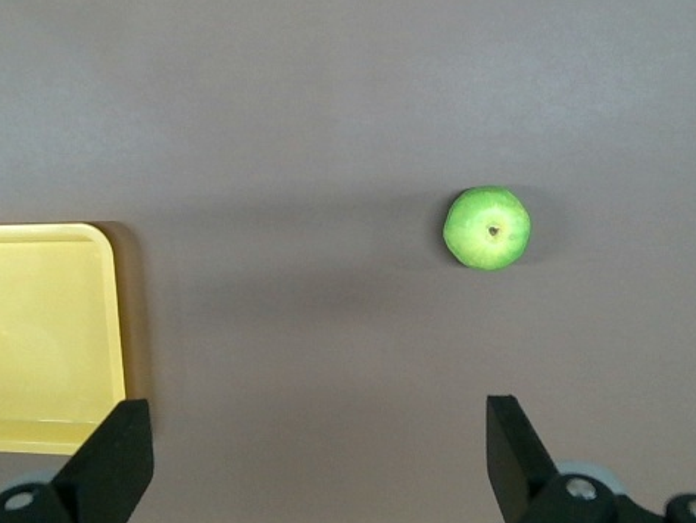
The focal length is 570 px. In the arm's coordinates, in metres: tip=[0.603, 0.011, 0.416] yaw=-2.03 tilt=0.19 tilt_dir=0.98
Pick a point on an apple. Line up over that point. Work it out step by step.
Apple: pixel (486, 230)
Where the gripper would land: (420, 220)
Gap right in the picture ~ 0.061 m
Gap up in the picture ~ 0.000 m
Picture right, in the arm's axes = (cos(yaw), sin(yaw)) = (cos(-2.03), sin(-2.03)) = (-0.443, -0.896)
Picture up, in the arm's axes = (-sin(yaw), cos(yaw)) = (0.896, -0.443)
Move = gap right * picture right + gap up * picture up = 0.061 * (-0.443, -0.896) + 0.000 * (0.896, -0.443) = (-0.027, -0.055) m
Target = tip + move = (0.603, 0.011) + (-0.027, -0.055) = (0.576, -0.044) m
Distance to move = sqrt((-0.027)**2 + (-0.055)**2) = 0.061 m
Lined up already (within 0.02 m)? 0.061 >= 0.02, so no
